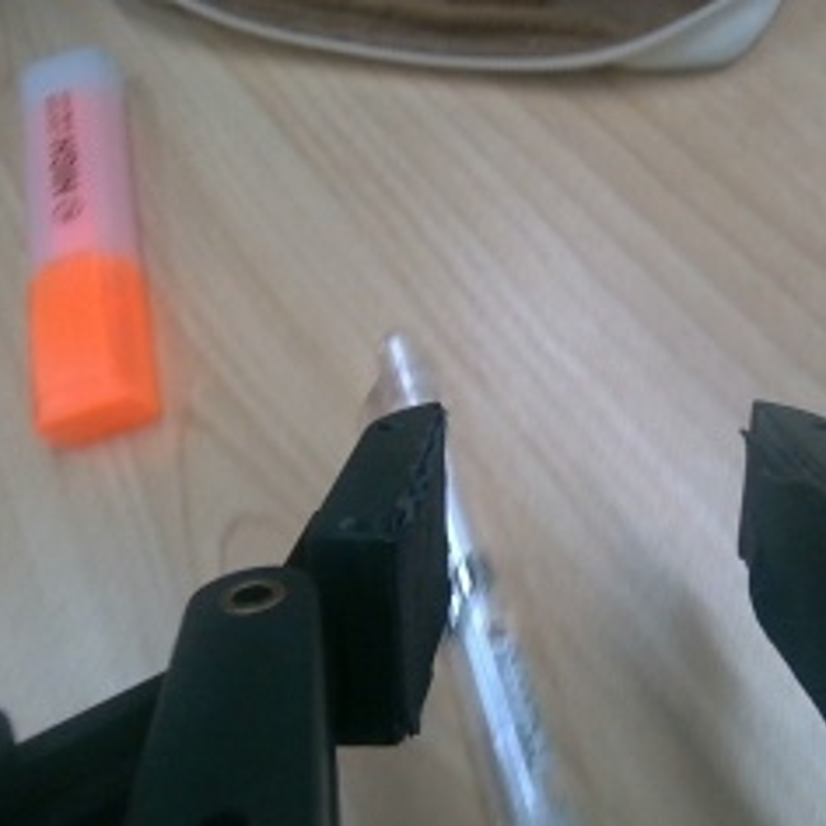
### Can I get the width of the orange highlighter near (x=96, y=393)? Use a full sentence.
The breadth of the orange highlighter near (x=96, y=393) is about 0.022 meters.

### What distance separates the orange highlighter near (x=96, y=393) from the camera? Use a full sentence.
The photo places the orange highlighter near (x=96, y=393) at a depth of 0.155 meters.

